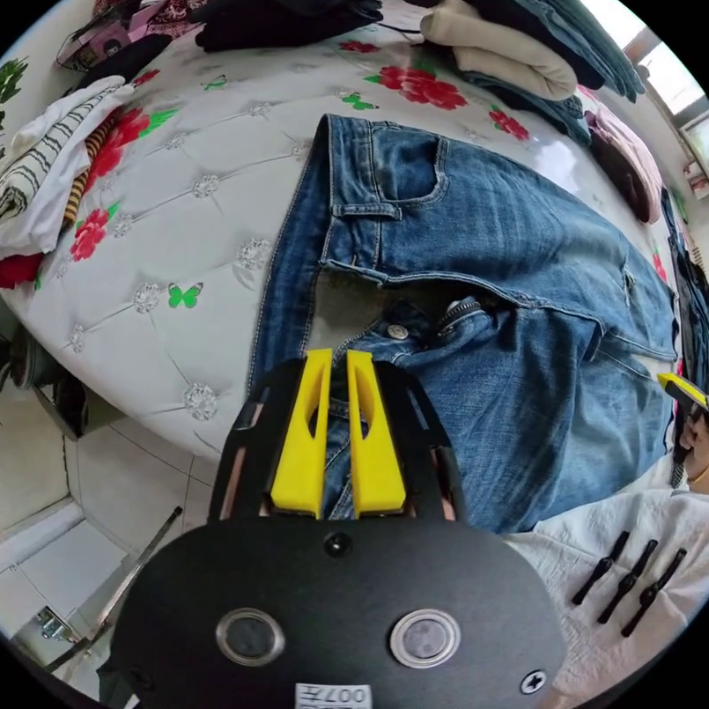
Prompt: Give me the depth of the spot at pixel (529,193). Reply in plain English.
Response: 8.7 inches.

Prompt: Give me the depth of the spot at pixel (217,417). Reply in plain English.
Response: 7.3 inches.

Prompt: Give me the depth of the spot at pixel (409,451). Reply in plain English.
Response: 3.0 inches.

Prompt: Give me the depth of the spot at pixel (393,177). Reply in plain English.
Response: 7.6 inches.

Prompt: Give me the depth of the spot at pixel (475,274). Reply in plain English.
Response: 7.8 inches.

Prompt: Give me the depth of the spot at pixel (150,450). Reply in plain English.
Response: 33.8 inches.

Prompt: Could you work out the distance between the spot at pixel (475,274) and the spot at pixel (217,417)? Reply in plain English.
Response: 10.0 inches

